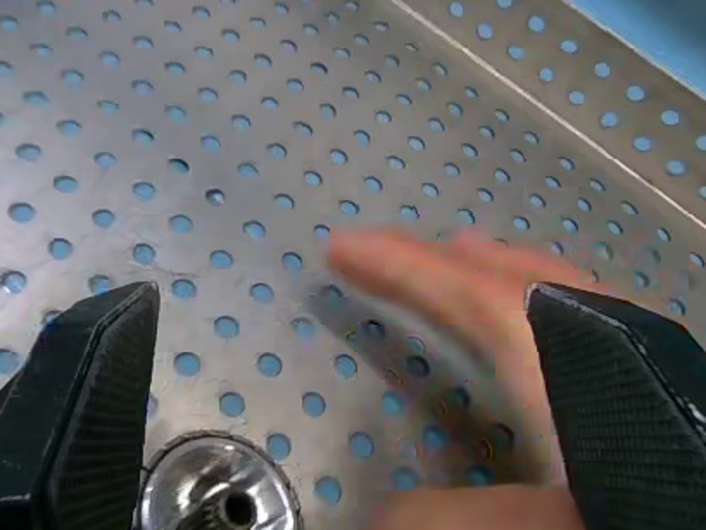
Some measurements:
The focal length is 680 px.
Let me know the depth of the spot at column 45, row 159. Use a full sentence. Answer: The estimated depth of the spot at column 45, row 159 from the camera is 0.175m.
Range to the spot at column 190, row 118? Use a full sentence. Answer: The distance between the camera and the spot at column 190, row 118 comes out to 0.203m.
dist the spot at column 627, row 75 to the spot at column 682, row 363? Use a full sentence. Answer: The distance separating the spot at column 627, row 75 and the spot at column 682, row 363 is roughly 0.202m.
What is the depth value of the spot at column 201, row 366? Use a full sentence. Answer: The range from the camera to the spot at column 201, row 366 is 0.163m.
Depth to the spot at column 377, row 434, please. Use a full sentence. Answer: Relative to the camera, the spot at column 377, row 434 sits at a depth of 0.172m.
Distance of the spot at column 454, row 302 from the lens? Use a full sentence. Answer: The distance from the camera to the spot at column 454, row 302 is 0.170m.
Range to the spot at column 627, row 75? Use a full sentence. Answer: The camera is separated from the spot at column 627, row 75 by 0.254m.
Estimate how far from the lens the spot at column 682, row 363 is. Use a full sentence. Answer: In this image, the depth of the spot at column 682, row 363 is roughly 0.078m.
